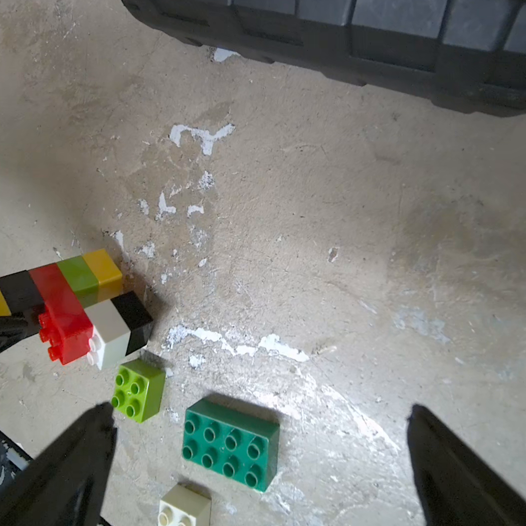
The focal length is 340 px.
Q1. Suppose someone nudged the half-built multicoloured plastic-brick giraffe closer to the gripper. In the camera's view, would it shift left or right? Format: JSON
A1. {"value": "right"}

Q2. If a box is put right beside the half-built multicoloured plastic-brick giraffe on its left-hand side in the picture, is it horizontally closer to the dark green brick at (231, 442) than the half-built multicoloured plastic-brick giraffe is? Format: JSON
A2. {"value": "no"}

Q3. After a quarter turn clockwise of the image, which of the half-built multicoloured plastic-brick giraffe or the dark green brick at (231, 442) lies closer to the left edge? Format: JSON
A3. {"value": "the dark green brick"}

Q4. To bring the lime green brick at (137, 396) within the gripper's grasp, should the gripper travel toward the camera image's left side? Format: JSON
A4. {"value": "yes"}

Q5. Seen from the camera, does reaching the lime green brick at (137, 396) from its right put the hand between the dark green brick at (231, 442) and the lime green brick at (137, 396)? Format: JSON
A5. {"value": "yes"}

